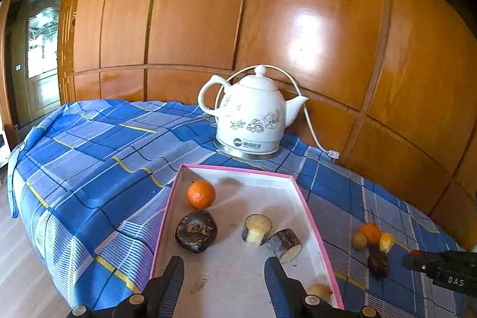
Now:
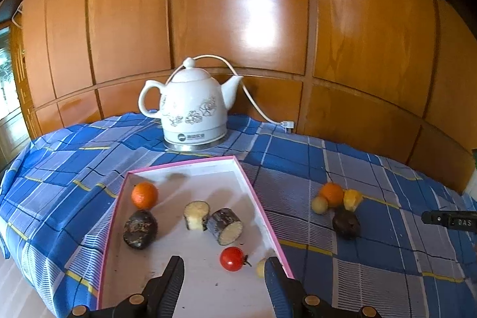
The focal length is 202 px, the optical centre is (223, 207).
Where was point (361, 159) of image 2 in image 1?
[392, 203]
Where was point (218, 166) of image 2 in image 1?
[274, 182]
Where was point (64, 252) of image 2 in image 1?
[97, 235]
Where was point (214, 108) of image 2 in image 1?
[277, 123]
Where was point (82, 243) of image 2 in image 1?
[119, 229]
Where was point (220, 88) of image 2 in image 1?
[284, 104]
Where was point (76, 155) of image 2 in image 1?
[114, 130]
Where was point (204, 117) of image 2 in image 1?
[265, 129]
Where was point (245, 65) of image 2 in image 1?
[306, 86]
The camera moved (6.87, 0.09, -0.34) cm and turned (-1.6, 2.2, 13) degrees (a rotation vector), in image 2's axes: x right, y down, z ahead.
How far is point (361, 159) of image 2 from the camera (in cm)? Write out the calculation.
Match in image 1: (392, 203)
Lens distortion: too large to triangulate
Depth ≈ 40.7 cm
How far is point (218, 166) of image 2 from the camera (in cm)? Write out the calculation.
Match in image 1: (274, 182)
Lens distortion: small
Without the rotation = (274, 182) rotated by (1.6, -2.2, -13) degrees = (259, 167)
Parallax in x = 259 - 218 = 41 px
Pixels from centre = 259 - 223 = 36 px
Depth = (focal length · move right - pixels from centre · move ahead) / parallax = (202 · 6.87 - 36 · (-0.34)) / 41 = (1387.74 - (-12.24)) / 41 = 1399.98 / 41 = 34.1 cm
